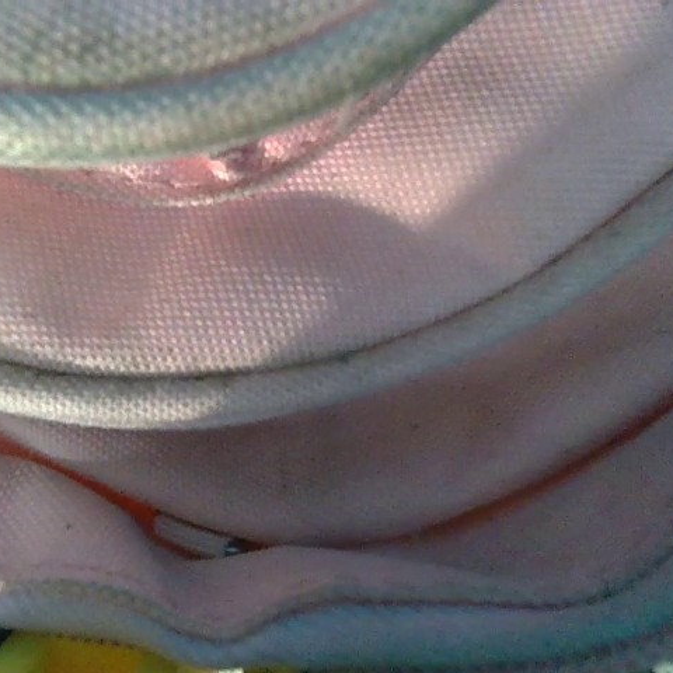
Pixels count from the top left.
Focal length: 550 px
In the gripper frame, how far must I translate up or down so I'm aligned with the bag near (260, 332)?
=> Go 41 mm up.
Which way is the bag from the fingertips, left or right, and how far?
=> Estimate: 2 mm left.
